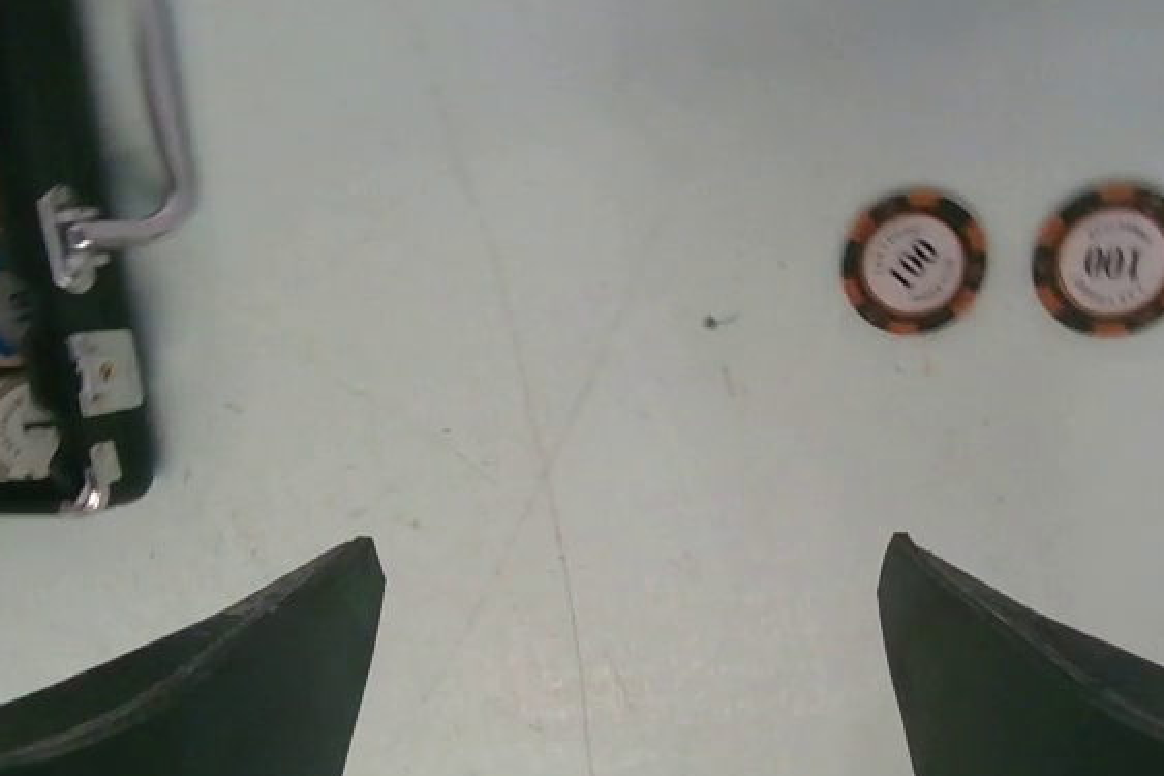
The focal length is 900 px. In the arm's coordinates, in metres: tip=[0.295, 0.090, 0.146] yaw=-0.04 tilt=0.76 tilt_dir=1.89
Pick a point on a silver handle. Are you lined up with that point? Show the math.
Silver handle: at (83, 236)
Going straight down, the gripper lands at: (770, 436)
Gap right in the image ≈ -0.230 m
Gap up in the image ≈ 0.063 m
Image right, in the arm's axes = (cos(yaw), sin(yaw)) = (cos(-0.04), sin(-0.04)) = (0.999, -0.040)
Image up, in the arm's axes = (-sin(yaw), cos(yaw)) = (0.040, 0.999)
Move = gap right × image right + gap up × image up = -0.230 × (0.999, -0.040) + 0.063 × (0.040, 0.999) = (-0.227, 0.072) m
Goal = tip + move = (0.295, 0.090) + (-0.227, 0.072) = (0.068, 0.162) m
Length of the move = √((-0.227)² + 0.072²) = 0.238 m
Lined up (within 0.02 m)? 0.238 ≥ 0.02, so no
